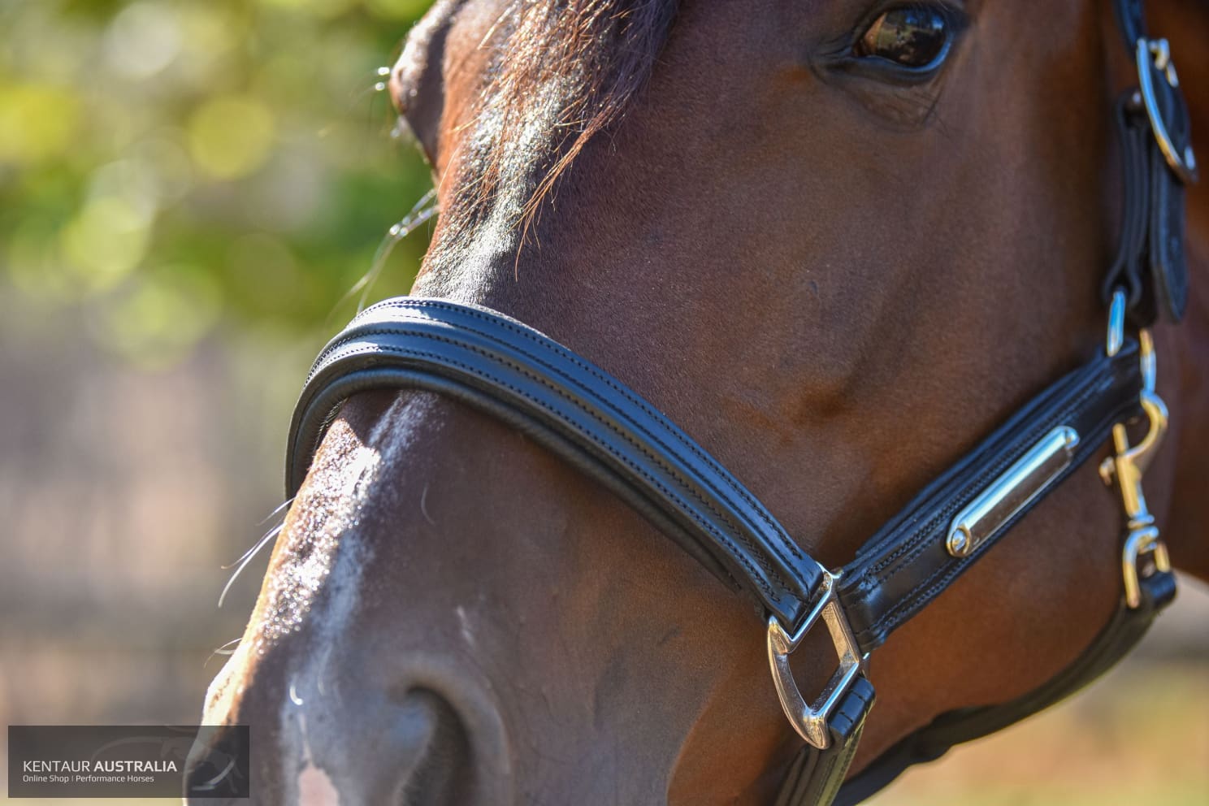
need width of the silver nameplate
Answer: 1.3 cm.
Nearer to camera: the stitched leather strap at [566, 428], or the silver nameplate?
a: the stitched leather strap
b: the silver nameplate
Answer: a
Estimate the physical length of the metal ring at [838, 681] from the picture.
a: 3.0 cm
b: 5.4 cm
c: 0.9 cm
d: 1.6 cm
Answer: b
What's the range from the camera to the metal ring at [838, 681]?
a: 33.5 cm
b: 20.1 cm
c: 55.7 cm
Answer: c
